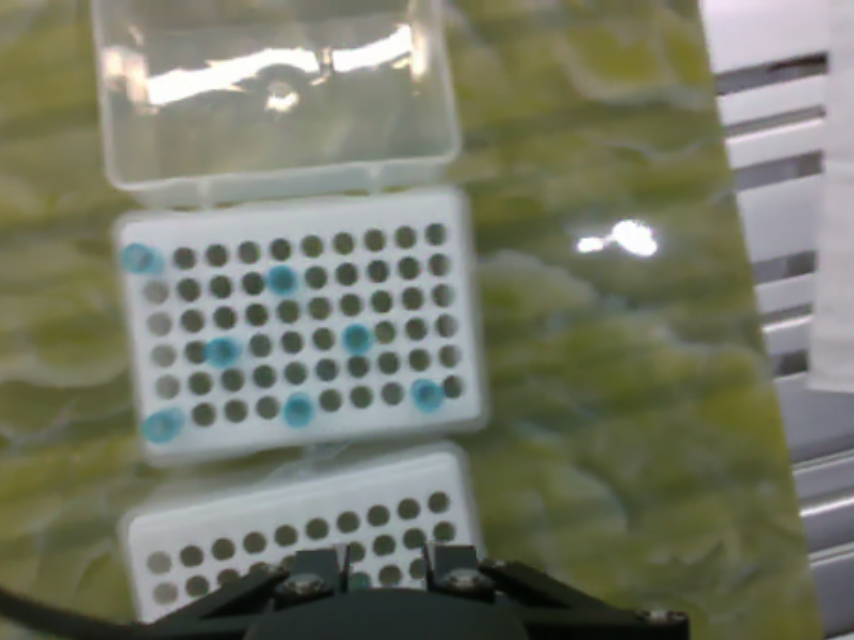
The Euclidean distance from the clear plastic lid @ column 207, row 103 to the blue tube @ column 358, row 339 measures 12 cm.
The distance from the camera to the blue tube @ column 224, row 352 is 27 cm.
